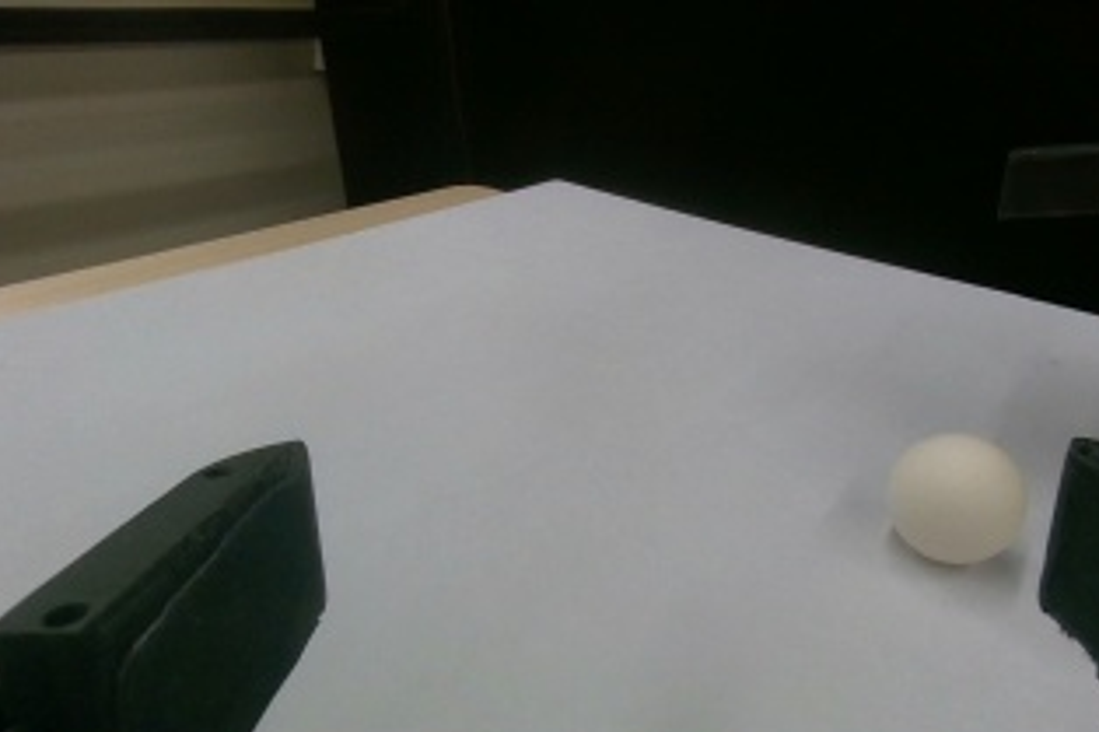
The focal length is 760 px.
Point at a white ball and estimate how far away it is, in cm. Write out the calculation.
Pixel: (953, 478)
Edges: (957, 436), (957, 562)
Span in the image = 562 − 436 = 126 px
Actual span ≈ 3.8 cm
Depth = focal length × actual span / span in the image = 760 × 3.8 / 126 = 22.9 cm
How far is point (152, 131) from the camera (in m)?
1.374
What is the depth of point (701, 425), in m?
0.306
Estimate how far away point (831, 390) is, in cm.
33.8
